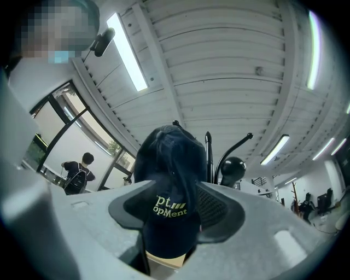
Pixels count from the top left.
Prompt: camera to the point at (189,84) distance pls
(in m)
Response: approximately 1.12 m

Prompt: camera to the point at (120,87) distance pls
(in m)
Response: approximately 1.34 m

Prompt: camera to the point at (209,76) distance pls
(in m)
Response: approximately 0.96 m

